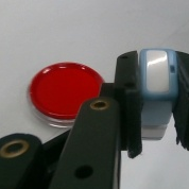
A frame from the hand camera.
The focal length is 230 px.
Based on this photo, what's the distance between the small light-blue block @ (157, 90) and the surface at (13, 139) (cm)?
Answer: 5.8
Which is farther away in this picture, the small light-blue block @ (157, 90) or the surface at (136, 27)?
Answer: surface at (136, 27)
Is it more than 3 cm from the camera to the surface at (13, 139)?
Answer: Yes.
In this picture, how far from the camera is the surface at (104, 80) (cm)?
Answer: 25.7
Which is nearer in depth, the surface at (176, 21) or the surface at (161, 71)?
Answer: surface at (161, 71)
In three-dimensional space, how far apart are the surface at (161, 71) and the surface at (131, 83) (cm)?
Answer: 2.1
